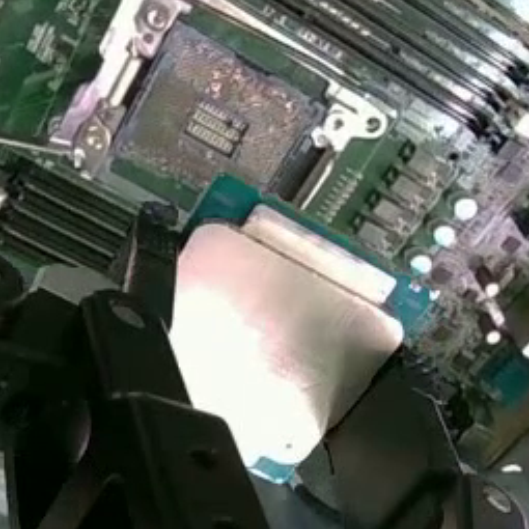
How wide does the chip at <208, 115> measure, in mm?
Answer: It measures about 56 millimetres.
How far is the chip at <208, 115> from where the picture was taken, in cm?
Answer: Maybe 28.3 centimetres.
